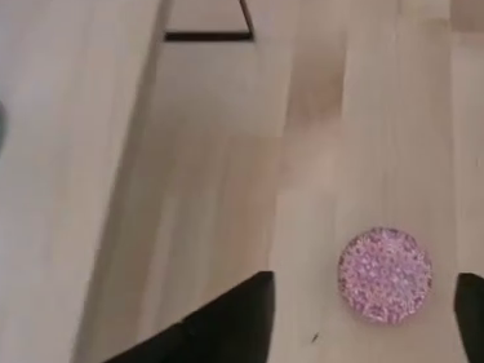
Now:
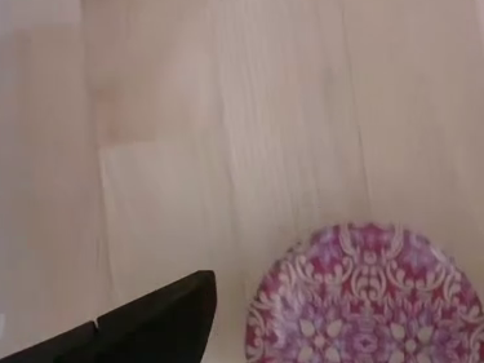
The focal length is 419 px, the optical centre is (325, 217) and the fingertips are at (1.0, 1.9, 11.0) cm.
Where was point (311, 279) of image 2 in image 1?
[369, 244]
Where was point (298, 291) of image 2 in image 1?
[363, 247]
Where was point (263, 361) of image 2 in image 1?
[345, 270]
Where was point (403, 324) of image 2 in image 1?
[400, 268]
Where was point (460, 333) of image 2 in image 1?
[421, 274]
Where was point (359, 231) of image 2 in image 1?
[389, 230]
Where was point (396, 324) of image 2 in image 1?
[397, 267]
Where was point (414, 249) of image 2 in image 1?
[408, 241]
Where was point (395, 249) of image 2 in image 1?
[401, 239]
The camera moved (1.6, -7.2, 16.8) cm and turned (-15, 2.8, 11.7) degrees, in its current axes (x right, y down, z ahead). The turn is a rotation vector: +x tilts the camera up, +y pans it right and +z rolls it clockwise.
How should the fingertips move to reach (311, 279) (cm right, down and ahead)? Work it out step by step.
Same point in image 1: (369, 244)
Lens distortion: small
Corrected for the turn = (369, 244) rotated by (15, -2.8, -11.7) degrees = (342, 126)
Shift in y = 126 − 279 = -153 px
Pixels from centre = 126 − 217 = -91 px
Depth = (focal length × move down − pixels from centre × move ahead) ÷ shift = (419 × (-7.2) − (-91) × 16.8) ÷ (-153) = (-3016.8 − (-1528.8)) ÷ (-153) = -1488 ÷ (-153) = 9.7 cm
Right of the camera = (x − centre x) × depth ÷ focal length = (311 − 325) × 9.7 ÷ 419 = -0.3 cm
Down from the camera = (y − centre y) × depth ÷ focal length = (279 − 217) × 9.7 ÷ 419 = 1.4 cm
From the fingertips = (right, down, depth) − fingertips = (-0.3, 1.4, 9.7) − (1.0, 1.9, 11.0) = (-1.3, -0.5, -1.3) cm
Is that point where the fingertips would close? yes
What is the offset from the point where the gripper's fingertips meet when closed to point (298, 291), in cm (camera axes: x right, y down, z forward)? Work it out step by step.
Same point in image 1: (363, 247)
Lens distortion: small
Corrected for the turn = (363, 247) rotated by (15, -2.8, -11.7) degrees = (337, 131)
Shift in y = 131 − 291 = -160 px
Pixels from centre = 131 − 217 = -86 px
Depth = (focal length × move down − pixels from centre × move ahead) ÷ shift = (419 × (-7.2) − (-86) × 16.8) ÷ (-160) = (-3016.8 − (-1444.8)) ÷ (-160) = -1572 ÷ (-160) = 9.8 cm
Right of the camera = (x − centre x) × depth ÷ focal length = (298 − 325) × 9.8 ÷ 419 = -0.6 cm
Down from the camera = (y − centre y) × depth ÷ focal length = (291 − 217) × 9.8 ÷ 419 = 1.7 cm
From the fingertips = (right, down, depth) − fingertips = (-0.6, 1.7, 9.8) − (1.0, 1.9, 11.0) = (-1.6, -0.2, -1.2) cm
Is that point where the fingertips would close? yes
